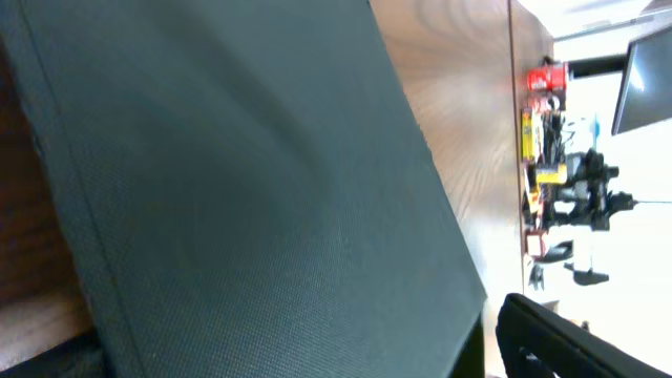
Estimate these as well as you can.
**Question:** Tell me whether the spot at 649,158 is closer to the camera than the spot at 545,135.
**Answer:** no

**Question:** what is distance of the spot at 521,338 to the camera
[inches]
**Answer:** 3.2

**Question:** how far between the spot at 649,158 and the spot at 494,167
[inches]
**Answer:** 59.6

